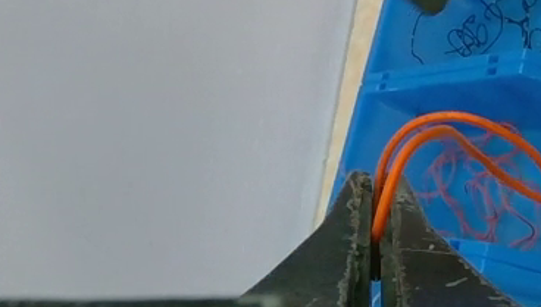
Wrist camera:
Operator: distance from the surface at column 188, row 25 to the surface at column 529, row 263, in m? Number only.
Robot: 0.527
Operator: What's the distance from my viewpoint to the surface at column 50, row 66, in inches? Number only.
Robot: 28.3
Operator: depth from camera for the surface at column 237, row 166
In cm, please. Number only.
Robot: 81.8
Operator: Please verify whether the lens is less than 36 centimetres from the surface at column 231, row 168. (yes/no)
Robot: no
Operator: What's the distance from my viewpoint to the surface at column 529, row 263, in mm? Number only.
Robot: 432
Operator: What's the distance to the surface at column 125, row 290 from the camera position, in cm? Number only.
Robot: 72.7
